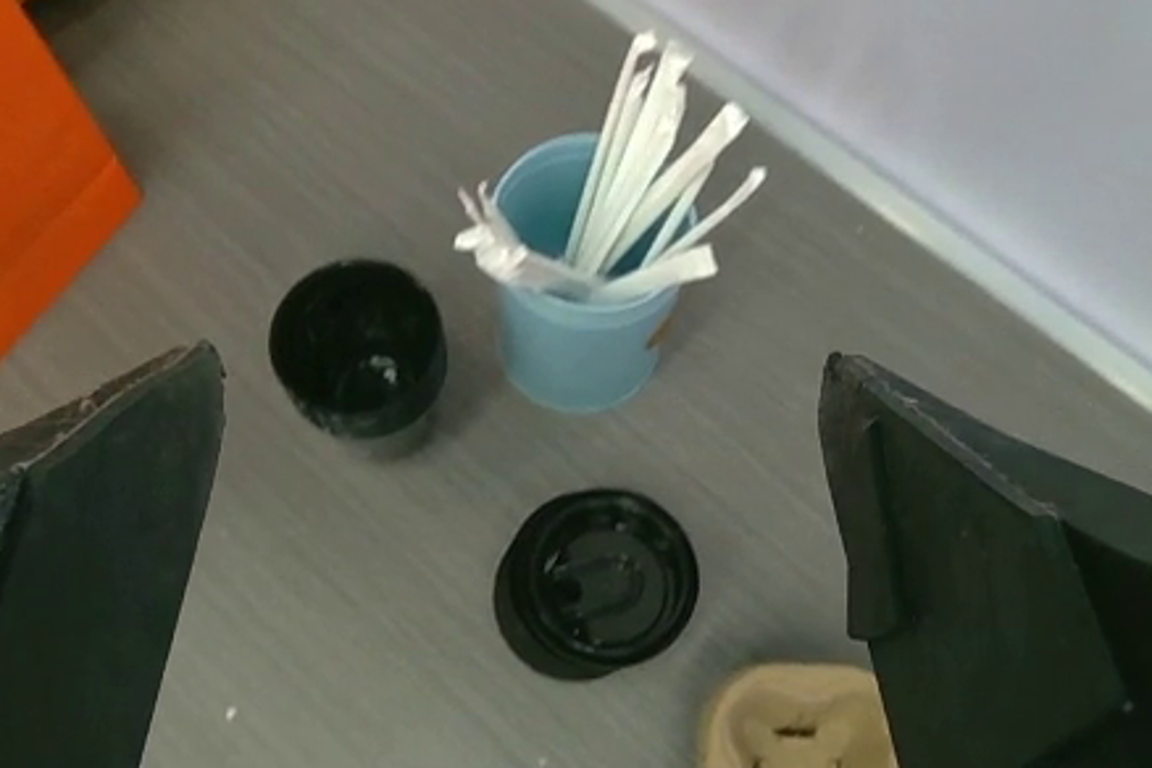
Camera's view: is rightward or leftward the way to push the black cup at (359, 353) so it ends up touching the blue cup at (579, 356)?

Rightward.

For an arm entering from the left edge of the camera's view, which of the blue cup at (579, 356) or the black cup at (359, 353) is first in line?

The black cup.

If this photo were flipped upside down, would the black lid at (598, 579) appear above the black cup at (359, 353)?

Yes.

